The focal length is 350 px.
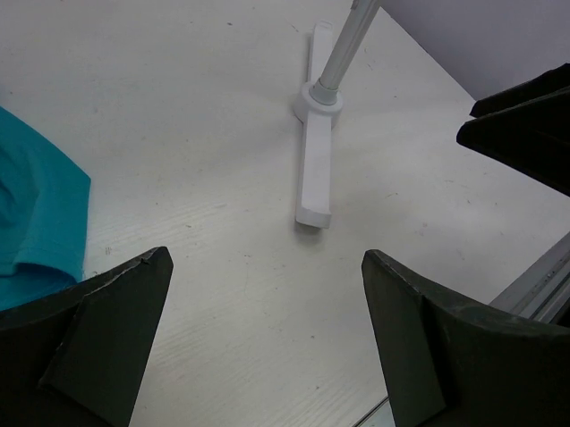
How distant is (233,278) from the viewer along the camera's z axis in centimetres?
29.0

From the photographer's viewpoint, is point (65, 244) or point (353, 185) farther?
point (353, 185)

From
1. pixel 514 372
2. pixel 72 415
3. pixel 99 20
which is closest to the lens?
pixel 514 372

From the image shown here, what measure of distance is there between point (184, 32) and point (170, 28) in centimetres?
1.8

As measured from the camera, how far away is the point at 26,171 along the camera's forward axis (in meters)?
0.25

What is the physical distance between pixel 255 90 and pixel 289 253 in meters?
0.22

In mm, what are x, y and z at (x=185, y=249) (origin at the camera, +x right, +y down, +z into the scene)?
(-82, 30, 289)

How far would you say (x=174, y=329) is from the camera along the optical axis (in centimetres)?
25.3

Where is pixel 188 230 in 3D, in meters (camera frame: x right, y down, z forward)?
(-0.083, 0.014, 0.299)

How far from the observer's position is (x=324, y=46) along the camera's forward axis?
19.92 inches

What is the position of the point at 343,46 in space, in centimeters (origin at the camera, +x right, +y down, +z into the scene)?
(6.0, -17.2, 36.4)

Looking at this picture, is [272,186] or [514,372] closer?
[514,372]

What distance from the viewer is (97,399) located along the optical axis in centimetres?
9.1

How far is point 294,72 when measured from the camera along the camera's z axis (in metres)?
0.48

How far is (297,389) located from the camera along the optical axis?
260 millimetres

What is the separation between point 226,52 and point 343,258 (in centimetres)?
30.6

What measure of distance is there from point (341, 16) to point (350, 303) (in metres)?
0.54

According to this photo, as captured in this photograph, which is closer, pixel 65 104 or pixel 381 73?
pixel 65 104

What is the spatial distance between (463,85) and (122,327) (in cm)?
78.2

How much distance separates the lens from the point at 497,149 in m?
0.22

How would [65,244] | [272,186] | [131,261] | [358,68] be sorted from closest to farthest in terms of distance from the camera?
[131,261] < [65,244] < [272,186] < [358,68]

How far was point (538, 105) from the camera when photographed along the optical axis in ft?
0.66

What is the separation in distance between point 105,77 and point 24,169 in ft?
0.49
